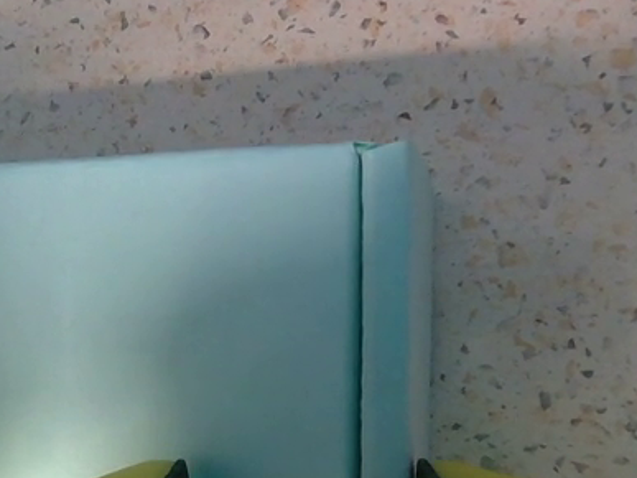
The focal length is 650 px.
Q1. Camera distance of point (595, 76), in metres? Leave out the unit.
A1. 0.120

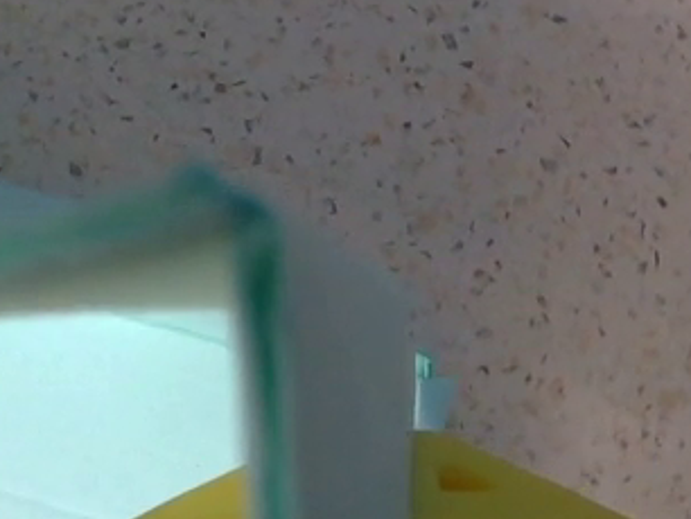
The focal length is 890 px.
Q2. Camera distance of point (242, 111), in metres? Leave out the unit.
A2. 0.218

